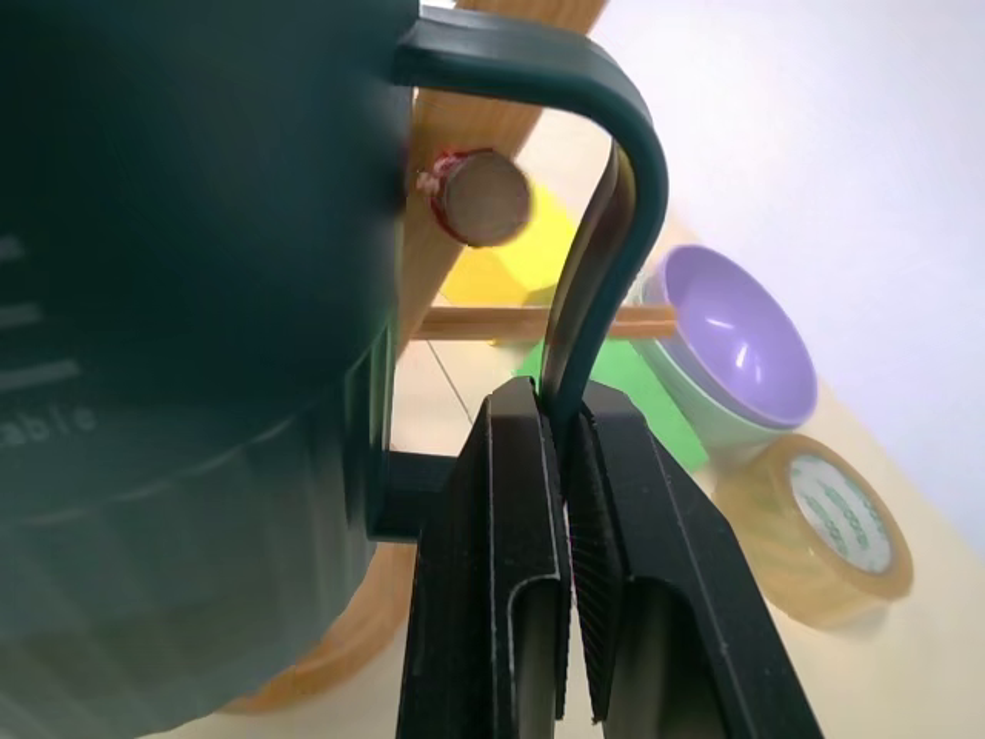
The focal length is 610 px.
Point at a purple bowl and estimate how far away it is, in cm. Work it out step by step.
Pixel: (736, 345)
Edge pixels: (657, 269), (812, 410)
Size in the image = sqrt((812 - 657)^2 + (410 - 269)^2) = 210 px
Real size: about 12.9 cm
Distance from the camera = focal length * real size / size in the image = 610 * 12.9 / 210 = 37.5 cm
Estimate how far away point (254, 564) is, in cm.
7.7
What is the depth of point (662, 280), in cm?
37.4
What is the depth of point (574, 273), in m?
0.08
